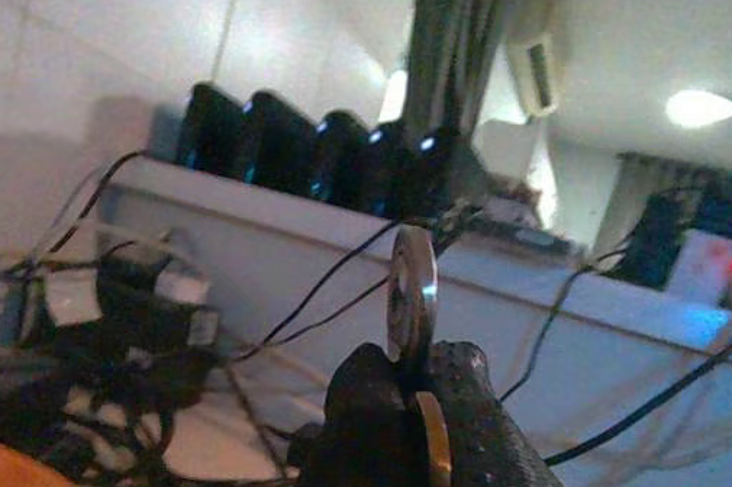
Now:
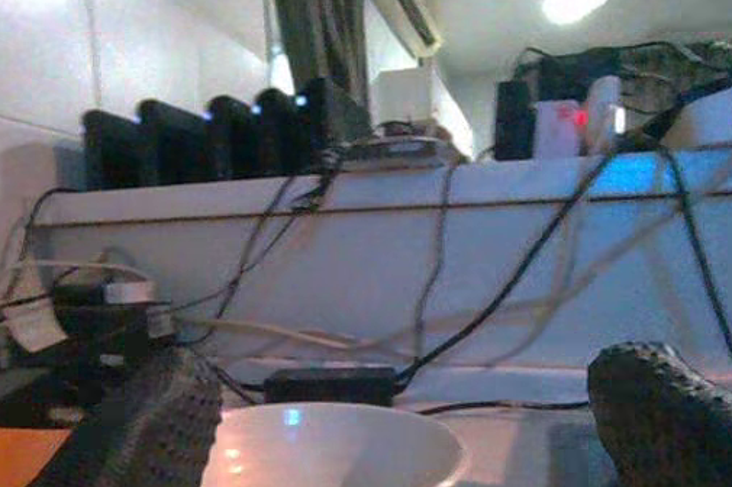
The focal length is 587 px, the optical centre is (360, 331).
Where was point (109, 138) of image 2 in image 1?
[213, 116]
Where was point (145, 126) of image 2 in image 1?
[253, 116]
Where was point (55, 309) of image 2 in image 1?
[98, 283]
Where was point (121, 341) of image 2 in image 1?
[154, 335]
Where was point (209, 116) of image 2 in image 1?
[323, 128]
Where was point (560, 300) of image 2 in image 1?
[651, 458]
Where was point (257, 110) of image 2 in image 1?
[375, 138]
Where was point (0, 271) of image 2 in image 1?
[56, 222]
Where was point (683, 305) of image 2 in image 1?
out of view
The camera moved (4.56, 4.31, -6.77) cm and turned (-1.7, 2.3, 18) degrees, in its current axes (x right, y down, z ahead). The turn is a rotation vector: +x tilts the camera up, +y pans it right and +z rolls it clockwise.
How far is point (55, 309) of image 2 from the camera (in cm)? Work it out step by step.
Same point in image 1: (98, 283)
Lens distortion: small
With the camera's turn undone = (98, 283) rotated by (1.7, -2.3, -18) degrees = (65, 353)
Disparity in y = 353 − 309 = 44 px
Pixels from centre = 353 − 331 = 22 px
Depth = (focal length × move down − pixels from centre × move ahead) ÷ disparity = (587 × 4.31 − 22 × (-6.77)) ÷ 44 = (2529.97 − (-148.94)) ÷ 44 = 2678.91 ÷ 44 = 60.9 cm
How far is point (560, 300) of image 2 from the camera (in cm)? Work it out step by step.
Same point in image 1: (651, 458)
Lens distortion: small
With the camera's turn undone = (651, 458) rotated by (1.7, -2.3, -18) degrees = (643, 348)
Disparity in x = 643 − 560 = 83 px
Pixels from centre = 643 − 360 = 283 px
Depth = (focal length × move right − pixels from centre × move ahead) ÷ disparity = (587 × 4.56 − 283 × (-6.77)) ÷ 83 = (2676.72 − (-1915.91)) ÷ 83 = 4592.63 ÷ 83 = 55.3 cm
